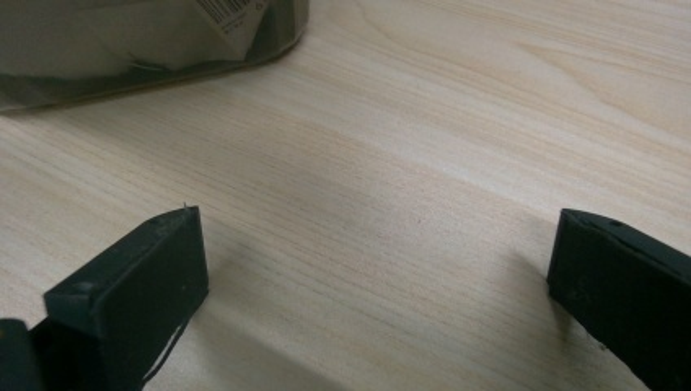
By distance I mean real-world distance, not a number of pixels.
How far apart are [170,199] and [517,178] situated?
108 mm

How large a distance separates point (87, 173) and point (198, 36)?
5.6 centimetres

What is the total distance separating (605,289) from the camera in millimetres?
69

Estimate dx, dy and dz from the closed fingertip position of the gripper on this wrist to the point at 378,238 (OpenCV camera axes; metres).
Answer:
(0.001, 0.006, -0.010)

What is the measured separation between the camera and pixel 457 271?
98 millimetres

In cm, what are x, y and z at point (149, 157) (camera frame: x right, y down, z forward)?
(-6.4, -1.2, 11.5)

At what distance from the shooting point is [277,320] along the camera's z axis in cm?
9.1

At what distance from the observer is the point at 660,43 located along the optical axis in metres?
0.140

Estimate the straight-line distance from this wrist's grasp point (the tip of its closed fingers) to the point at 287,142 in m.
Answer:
0.037

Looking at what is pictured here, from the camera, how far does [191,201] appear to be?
107 millimetres

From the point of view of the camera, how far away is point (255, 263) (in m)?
0.099

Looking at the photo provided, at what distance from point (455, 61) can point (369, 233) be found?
0.079 m

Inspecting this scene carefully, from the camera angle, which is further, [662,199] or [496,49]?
[496,49]

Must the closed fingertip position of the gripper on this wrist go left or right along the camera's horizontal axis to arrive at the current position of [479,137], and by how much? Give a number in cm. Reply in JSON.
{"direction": "right", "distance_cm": 3.7}

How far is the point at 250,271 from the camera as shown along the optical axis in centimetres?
9.7

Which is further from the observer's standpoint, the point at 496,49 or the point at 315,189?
the point at 496,49

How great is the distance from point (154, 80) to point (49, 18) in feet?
0.103

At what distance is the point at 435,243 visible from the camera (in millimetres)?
101

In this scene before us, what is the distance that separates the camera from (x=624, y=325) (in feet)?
0.216

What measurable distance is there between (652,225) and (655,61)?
2.92 inches

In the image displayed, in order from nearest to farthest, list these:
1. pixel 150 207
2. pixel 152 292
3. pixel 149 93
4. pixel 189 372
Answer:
1. pixel 152 292
2. pixel 189 372
3. pixel 150 207
4. pixel 149 93

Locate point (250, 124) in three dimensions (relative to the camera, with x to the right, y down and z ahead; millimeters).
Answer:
(-32, -24, 121)

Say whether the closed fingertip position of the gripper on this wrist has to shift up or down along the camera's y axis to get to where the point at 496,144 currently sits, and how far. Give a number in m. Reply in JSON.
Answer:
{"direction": "up", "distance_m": 0.024}

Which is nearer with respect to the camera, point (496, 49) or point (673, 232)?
point (673, 232)

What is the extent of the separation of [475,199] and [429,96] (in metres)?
0.042

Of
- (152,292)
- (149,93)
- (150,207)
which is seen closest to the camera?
(152,292)

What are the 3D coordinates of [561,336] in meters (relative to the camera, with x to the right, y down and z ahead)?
(0.055, 0.036, 0.090)
